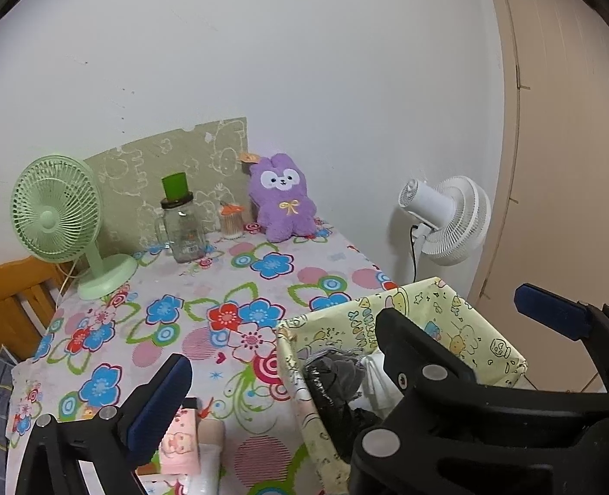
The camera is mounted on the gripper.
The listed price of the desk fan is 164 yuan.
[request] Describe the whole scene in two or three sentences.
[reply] A table with a colourful floral covering stands against a pale wall, holding a green fan, a glass jar with a green lid, a small orange-topped container and a purple plush toy. A patterned yellow fabric bin with dark and white items inside sits near the front, and a white fan is by the wall on the right. Black gripper parts with blue pads reach into the view from the bottom and right.
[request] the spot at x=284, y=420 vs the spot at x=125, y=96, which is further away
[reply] spot at x=125, y=96
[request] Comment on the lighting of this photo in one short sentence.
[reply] The scene is evenly lit, with objects on the table clearly visible.
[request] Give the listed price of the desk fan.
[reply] 164 yuan
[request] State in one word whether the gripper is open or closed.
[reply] Open
